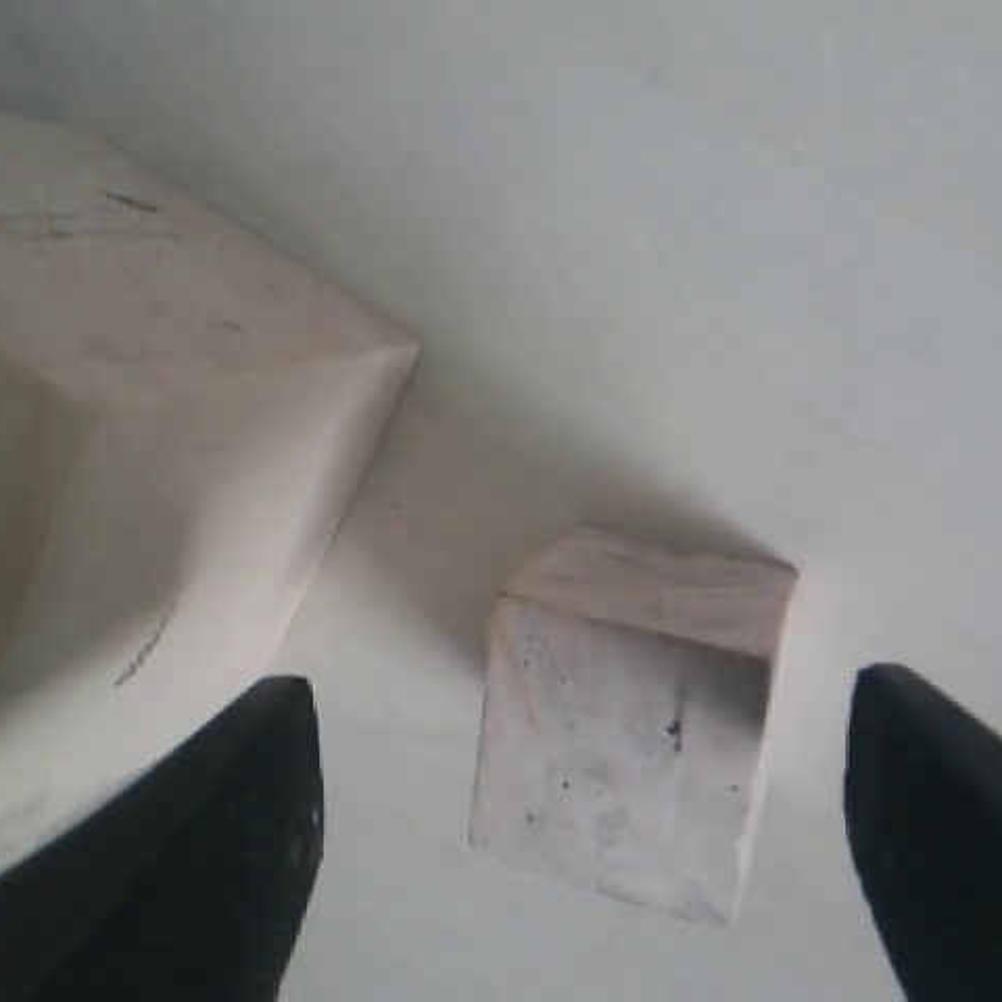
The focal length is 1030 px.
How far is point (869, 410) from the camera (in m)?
0.158
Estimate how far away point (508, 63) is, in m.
0.165
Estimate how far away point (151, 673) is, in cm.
15.8
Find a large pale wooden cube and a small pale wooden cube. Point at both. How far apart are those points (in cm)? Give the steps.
Large pale wooden cube: pixel (149, 401), depth ≈ 11.7 cm
Small pale wooden cube: pixel (631, 648), depth ≈ 13.5 cm
Difference in the image plane ≈ 6.4 cm
Depth difference = 13.5 − 11.7 = 1.8 cm
Distance = √(difference in the image plane² + depth difference²) = √(6.4² + 1.8²) = 6.6 cm
